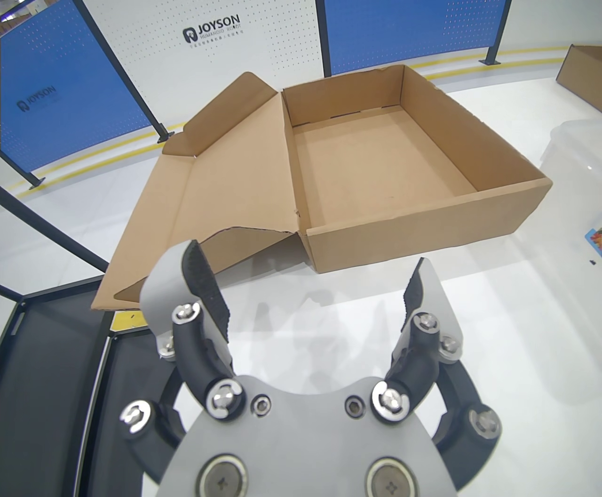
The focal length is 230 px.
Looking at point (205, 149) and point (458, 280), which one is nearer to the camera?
point (458, 280)

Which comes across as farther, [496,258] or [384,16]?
[384,16]

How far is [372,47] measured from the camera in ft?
5.381

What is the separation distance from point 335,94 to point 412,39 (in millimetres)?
2018

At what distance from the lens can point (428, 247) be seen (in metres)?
0.215

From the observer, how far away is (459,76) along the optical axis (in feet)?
5.704

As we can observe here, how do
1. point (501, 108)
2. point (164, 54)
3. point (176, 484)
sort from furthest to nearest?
point (164, 54), point (501, 108), point (176, 484)

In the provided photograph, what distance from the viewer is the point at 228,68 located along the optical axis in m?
1.603

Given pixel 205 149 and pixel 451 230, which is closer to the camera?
pixel 451 230

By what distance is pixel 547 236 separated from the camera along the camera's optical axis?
0.690 feet

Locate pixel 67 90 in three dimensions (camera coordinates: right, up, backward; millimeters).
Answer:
(-1599, 1082, -1360)

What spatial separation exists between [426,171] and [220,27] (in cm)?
191.2

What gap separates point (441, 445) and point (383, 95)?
1.544ft

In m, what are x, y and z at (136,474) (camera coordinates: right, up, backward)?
(-0.133, -0.179, -0.161)

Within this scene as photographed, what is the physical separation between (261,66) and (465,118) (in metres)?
1.935

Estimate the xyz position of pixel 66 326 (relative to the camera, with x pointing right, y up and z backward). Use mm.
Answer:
(-278, -90, -245)

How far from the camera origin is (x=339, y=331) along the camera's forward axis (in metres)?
0.198

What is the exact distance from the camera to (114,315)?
23.8cm

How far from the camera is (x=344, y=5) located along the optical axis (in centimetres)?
138.4

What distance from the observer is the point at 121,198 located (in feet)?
5.006

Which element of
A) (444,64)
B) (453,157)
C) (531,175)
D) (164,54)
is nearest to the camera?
(531,175)

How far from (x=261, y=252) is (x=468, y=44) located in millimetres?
2636

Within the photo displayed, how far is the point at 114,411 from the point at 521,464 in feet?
1.054
